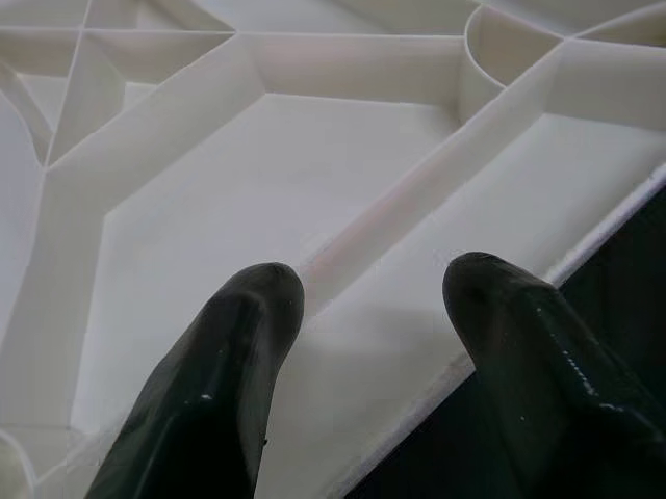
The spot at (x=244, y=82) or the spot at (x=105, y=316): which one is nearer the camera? spot at (x=105, y=316)
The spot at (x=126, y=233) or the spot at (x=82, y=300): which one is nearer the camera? spot at (x=82, y=300)
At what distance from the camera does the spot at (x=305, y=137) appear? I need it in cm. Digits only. 18.7
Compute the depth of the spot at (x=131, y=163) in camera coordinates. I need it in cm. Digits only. 17.5
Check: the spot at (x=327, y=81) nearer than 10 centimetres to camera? no
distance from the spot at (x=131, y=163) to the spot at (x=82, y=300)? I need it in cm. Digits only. 5.9
